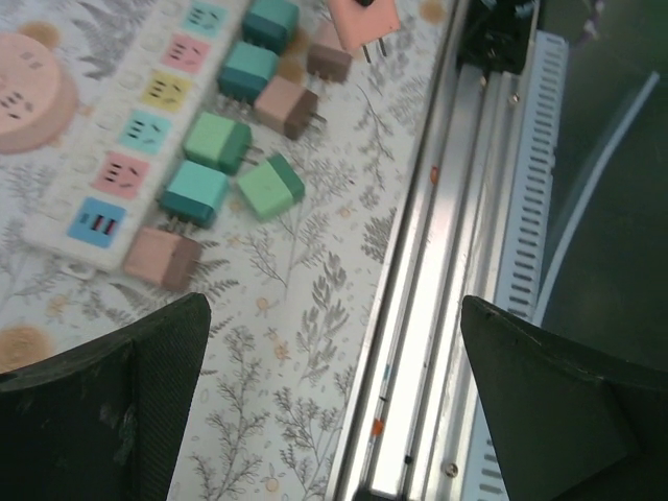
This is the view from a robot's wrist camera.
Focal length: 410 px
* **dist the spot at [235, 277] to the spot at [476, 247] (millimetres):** 215
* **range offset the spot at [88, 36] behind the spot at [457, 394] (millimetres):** 57
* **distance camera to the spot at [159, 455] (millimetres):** 108
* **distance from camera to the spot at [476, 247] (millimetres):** 369
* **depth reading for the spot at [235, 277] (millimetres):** 341
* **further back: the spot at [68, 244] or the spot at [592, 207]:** spot at [592, 207]
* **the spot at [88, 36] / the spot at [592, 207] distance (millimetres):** 514
